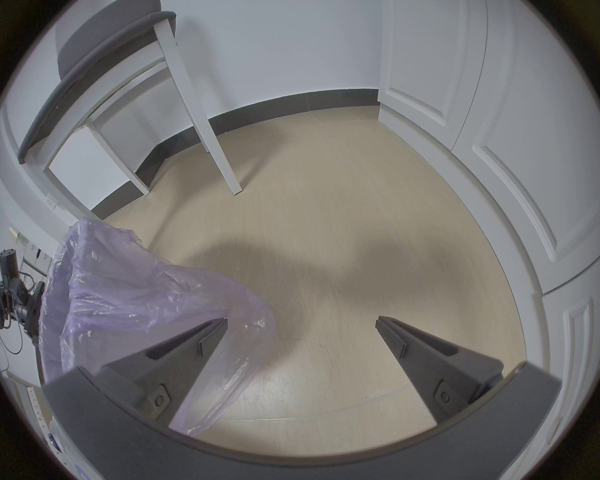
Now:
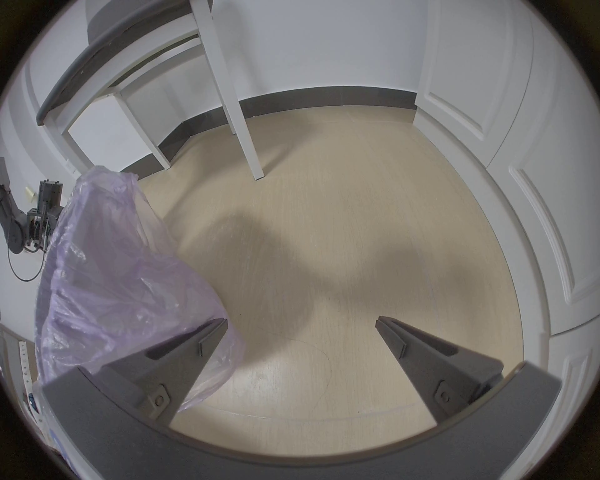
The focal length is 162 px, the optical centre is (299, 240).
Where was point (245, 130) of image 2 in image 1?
[218, 147]
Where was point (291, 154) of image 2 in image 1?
[265, 166]
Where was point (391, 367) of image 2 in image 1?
[388, 349]
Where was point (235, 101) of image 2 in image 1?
[205, 119]
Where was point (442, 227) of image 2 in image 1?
[415, 213]
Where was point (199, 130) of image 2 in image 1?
[173, 152]
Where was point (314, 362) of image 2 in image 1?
[315, 356]
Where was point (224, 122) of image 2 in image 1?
[197, 141]
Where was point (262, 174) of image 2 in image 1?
[239, 189]
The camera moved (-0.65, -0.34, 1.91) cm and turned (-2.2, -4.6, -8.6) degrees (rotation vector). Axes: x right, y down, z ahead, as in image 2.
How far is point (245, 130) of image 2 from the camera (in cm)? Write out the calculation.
Same point in image 1: (218, 147)
Lens distortion: too large to triangulate
Depth ≈ 28.5 cm
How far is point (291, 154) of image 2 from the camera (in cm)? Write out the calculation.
Same point in image 1: (265, 166)
Lens distortion: too large to triangulate
Depth ≈ 43.5 cm
